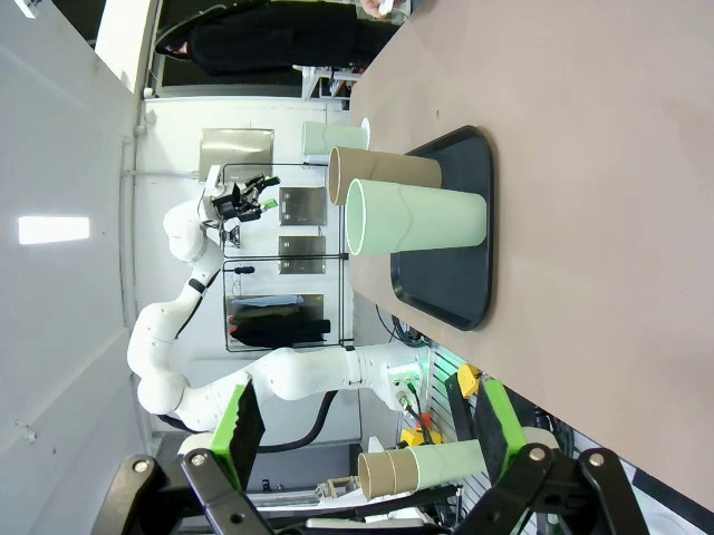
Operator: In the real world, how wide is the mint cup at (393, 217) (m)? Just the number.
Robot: 0.072
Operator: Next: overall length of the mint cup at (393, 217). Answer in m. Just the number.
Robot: 0.171
